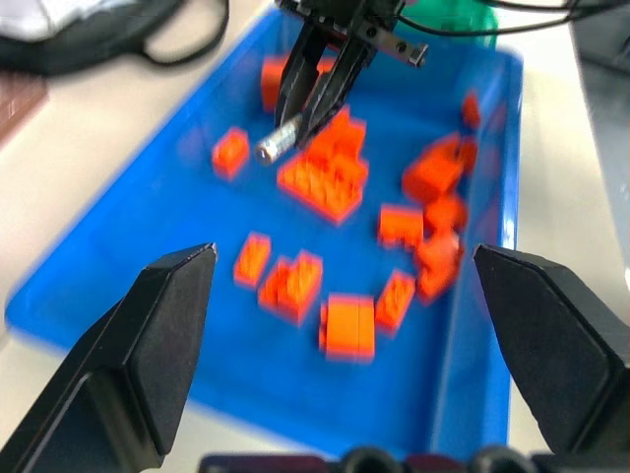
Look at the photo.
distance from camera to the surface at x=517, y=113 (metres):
0.277
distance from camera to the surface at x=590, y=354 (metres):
0.061
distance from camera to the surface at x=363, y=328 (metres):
0.217
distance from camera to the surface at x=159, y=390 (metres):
0.068
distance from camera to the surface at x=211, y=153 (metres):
0.292
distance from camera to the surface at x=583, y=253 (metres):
0.281
